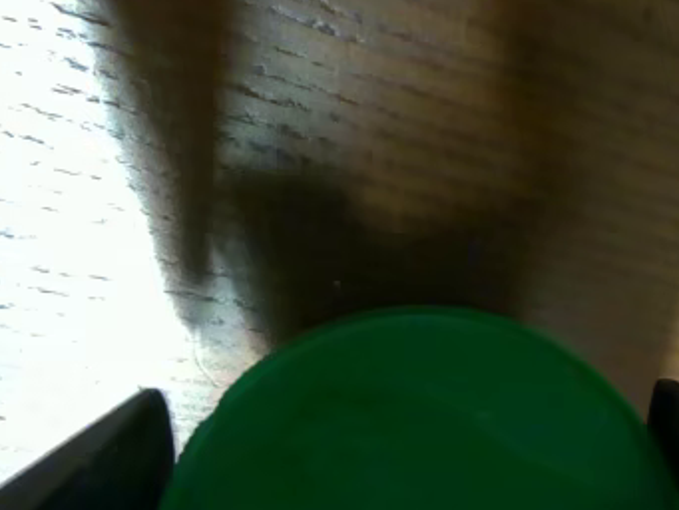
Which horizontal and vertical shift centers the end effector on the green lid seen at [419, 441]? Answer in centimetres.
0.3 right / 1.1 up
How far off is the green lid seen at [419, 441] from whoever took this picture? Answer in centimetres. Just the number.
8.0
